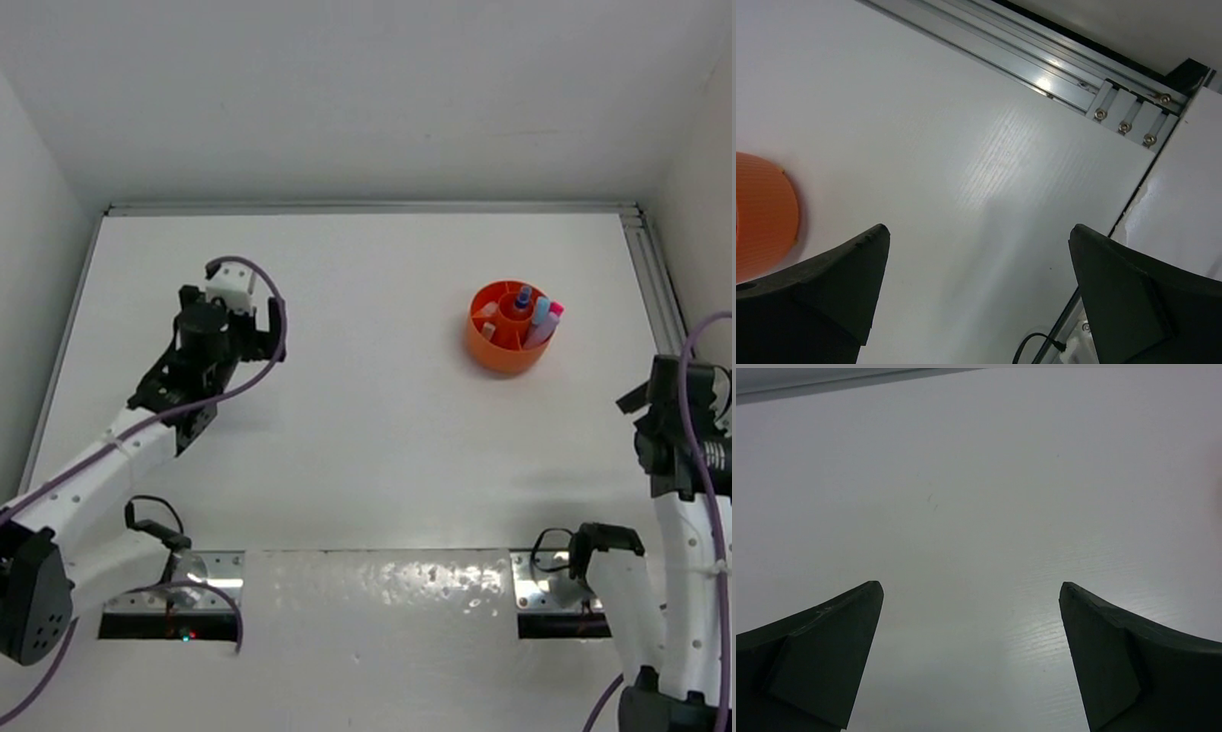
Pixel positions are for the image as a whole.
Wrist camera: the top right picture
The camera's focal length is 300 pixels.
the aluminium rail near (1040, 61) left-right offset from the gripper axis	7 cm right
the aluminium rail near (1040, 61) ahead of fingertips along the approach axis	24 cm
